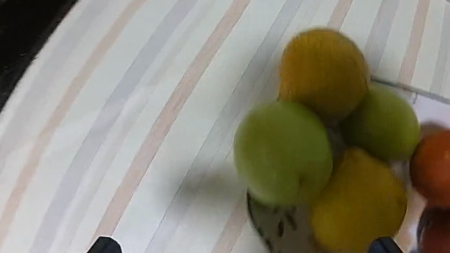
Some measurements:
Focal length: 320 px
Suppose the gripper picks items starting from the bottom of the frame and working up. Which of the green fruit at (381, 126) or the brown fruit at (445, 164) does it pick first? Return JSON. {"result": "the brown fruit"}
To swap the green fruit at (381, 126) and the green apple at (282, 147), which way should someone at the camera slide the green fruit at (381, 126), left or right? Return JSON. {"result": "left"}
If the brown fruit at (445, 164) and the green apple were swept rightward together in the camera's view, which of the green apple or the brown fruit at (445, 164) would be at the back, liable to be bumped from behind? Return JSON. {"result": "the green apple"}
